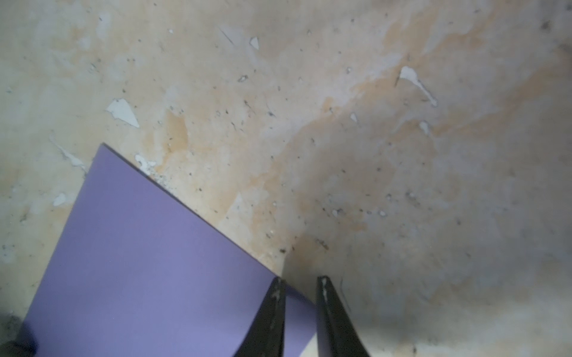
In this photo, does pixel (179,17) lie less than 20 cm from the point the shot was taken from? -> Yes.
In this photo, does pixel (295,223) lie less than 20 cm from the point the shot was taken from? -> Yes.
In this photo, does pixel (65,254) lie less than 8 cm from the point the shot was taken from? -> No.
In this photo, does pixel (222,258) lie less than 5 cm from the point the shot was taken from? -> No.
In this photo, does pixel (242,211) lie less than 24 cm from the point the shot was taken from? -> Yes.
